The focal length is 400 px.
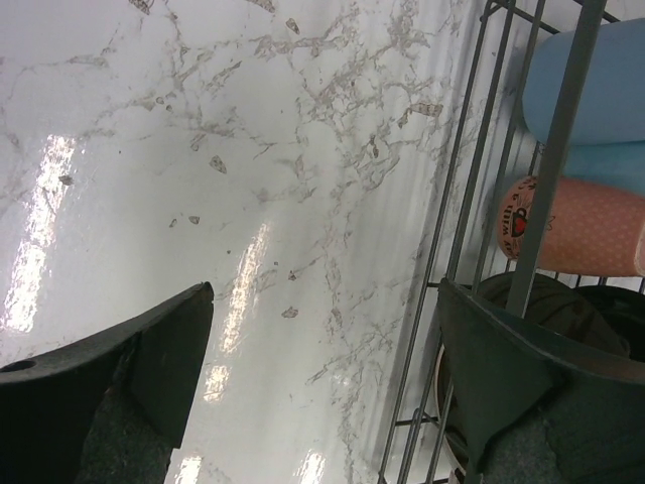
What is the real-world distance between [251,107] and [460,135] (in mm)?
154

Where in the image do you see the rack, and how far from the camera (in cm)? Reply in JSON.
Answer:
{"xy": [474, 202], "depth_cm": 30.7}

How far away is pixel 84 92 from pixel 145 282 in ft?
0.33

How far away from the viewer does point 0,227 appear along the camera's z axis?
187 mm

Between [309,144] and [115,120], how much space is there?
0.11m

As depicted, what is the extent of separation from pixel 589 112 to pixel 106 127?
290mm

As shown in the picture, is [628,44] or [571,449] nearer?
[571,449]

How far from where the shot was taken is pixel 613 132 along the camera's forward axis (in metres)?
0.26

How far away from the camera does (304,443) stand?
11.28 inches

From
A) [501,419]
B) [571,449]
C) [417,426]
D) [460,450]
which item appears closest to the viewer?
[571,449]

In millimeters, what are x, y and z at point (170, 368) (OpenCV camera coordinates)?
(-44, 35, 110)

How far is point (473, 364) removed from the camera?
0.368ft

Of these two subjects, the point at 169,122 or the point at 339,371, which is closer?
the point at 169,122

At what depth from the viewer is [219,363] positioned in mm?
246

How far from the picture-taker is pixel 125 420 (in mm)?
86

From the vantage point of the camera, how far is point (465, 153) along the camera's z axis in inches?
11.56

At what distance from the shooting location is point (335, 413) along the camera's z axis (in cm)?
29.2

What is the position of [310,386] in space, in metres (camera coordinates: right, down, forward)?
(-0.012, 0.101, 0.278)
